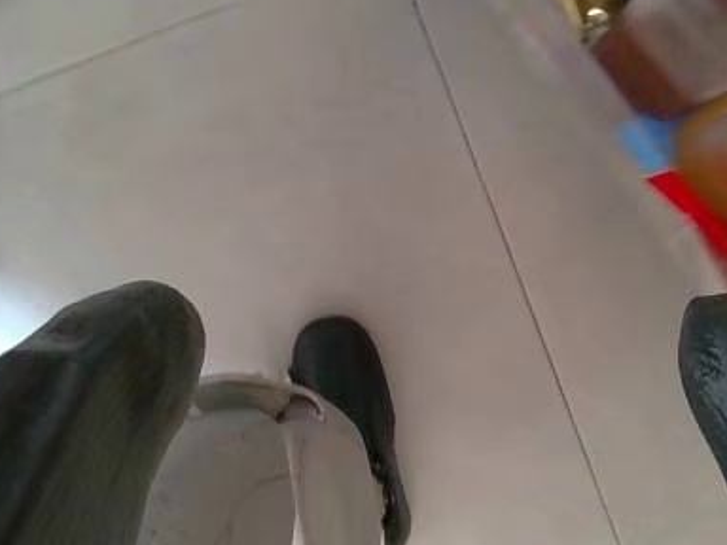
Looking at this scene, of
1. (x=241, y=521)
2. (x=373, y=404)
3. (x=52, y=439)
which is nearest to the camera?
(x=52, y=439)

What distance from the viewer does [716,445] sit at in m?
0.093

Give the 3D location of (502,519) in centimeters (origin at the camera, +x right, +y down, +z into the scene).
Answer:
(11.7, 20.7, 63.9)

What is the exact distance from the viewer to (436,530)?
25.39 inches

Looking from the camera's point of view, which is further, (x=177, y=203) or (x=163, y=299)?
(x=177, y=203)

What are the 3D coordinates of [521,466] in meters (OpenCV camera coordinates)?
(0.133, 0.163, 0.637)

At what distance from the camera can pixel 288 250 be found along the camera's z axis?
0.661 m

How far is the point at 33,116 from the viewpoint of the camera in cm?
67.1

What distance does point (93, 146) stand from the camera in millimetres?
669

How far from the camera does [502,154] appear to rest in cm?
64.1

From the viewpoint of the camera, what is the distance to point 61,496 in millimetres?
66

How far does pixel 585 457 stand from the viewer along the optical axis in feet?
2.072

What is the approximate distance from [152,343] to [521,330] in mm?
574

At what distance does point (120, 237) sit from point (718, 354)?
2.079ft

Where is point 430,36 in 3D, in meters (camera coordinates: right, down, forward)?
(0.058, -0.201, 0.646)

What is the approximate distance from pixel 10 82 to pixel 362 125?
0.307 meters

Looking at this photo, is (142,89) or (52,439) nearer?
(52,439)

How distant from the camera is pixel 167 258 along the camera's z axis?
2.190 feet

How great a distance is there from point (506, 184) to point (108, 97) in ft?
1.147

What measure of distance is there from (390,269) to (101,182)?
26.1 centimetres

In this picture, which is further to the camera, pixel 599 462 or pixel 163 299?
pixel 599 462

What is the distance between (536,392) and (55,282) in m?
0.423

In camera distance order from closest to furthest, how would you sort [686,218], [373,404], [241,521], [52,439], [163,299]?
[52,439] < [163,299] < [241,521] < [686,218] < [373,404]
